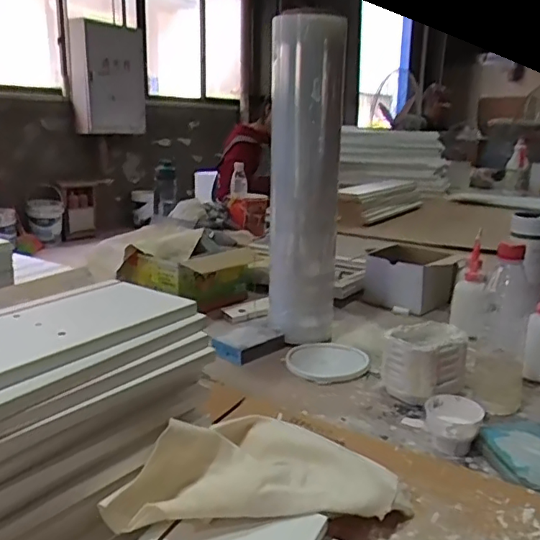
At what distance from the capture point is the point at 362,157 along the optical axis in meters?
2.802

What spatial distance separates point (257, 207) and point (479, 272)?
0.834 m

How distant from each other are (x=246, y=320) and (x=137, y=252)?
23.2cm

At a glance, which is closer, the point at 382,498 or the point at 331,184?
the point at 382,498

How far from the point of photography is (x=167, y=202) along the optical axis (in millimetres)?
1650

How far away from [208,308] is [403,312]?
14.73 inches

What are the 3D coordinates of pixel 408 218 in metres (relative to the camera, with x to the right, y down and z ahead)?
(0.540, -0.202, 2.179)

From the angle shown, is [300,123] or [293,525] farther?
[300,123]

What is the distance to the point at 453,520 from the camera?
52.4cm

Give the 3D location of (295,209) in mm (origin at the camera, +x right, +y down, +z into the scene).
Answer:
(39, -91, 840)

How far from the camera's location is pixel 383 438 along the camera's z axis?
0.671 metres

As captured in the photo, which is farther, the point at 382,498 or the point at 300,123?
the point at 300,123

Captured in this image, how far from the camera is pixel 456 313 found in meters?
1.021

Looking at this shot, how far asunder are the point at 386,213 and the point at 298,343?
4.230ft

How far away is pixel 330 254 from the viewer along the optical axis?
0.915m

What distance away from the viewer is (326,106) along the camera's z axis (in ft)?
2.590

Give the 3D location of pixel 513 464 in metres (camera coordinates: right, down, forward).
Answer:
(0.263, 0.209, 0.604)

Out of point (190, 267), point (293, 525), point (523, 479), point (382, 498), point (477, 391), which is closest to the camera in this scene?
point (293, 525)

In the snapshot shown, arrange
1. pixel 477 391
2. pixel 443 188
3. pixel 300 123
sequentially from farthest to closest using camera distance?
pixel 443 188, pixel 300 123, pixel 477 391

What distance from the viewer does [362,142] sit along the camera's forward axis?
278.3cm

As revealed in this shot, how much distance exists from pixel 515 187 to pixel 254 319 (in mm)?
2114

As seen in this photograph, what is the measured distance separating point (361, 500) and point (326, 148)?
48.9 centimetres

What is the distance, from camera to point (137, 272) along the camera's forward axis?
1.042m
